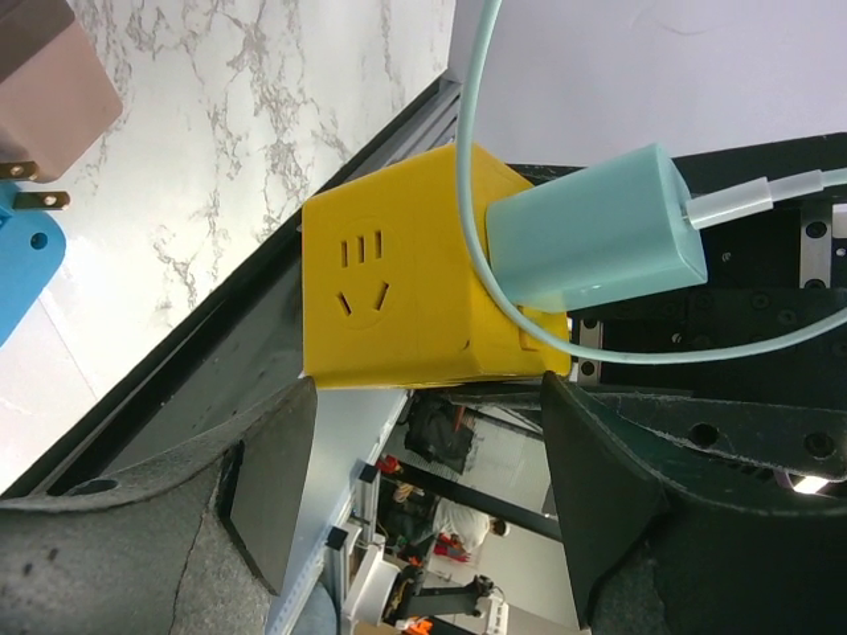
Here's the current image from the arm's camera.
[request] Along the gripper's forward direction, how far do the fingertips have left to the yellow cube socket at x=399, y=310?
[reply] 0.006 metres.
